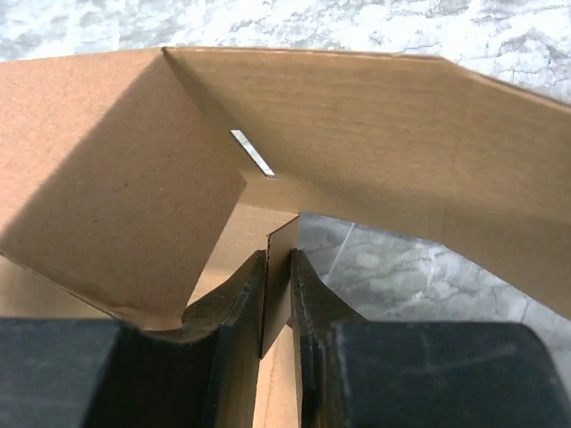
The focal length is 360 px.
Query: Which is nearest the camera out of point [345, 308] and point [414, 295]? Tell me briefly.
Result: Point [345, 308], it seems.
Query: Tell me which of point [218, 256] and point [66, 38] is more distant from the lens. Answer in a sentence.
Result: Point [66, 38] is further.
Query: Of the two, point [240, 283] and point [356, 295], which one is farther back? Answer in a sentence.
Result: Point [356, 295], it's more distant.
Query: How much distance separates the camera from point [505, 29]? [cm] Answer in a sentence.
Result: It's 14.9 cm away.
